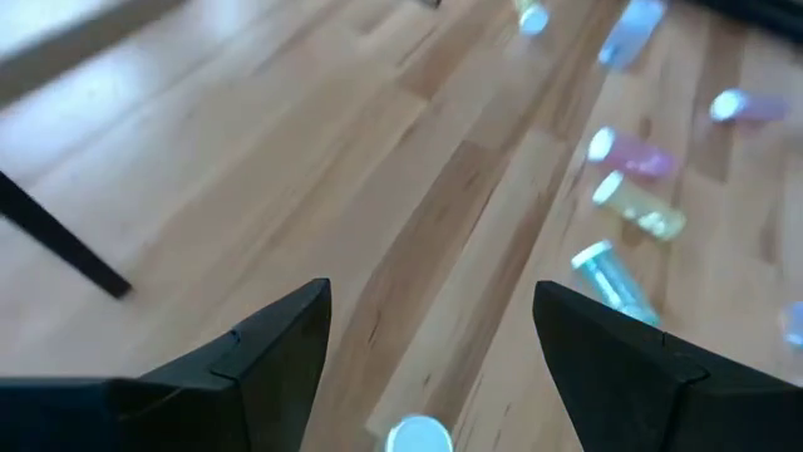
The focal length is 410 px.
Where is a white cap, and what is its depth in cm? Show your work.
Location: (609, 186)
Edge pixels: (594, 201), (621, 173)
Apparent span = √((621 − 594)² + (201 − 173)²) = 39 px
True span ≈ 2.8 cm
Distance from the camera = focal length × true span / apparent span = 410 × 2.8 / 39 = 29.4 cm
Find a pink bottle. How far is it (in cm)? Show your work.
Location: (620, 151)
Edge pixels: (591, 141), (673, 168)
Apparent span = √((673 − 591)² + (168 − 141)²) = 86 px
True span ≈ 7.1 cm
Distance from the camera = focal length × true span / apparent span = 410 × 7.1 / 86 = 33.8 cm
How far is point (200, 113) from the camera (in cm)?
30.8
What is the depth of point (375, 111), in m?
0.336
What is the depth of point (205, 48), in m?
0.346
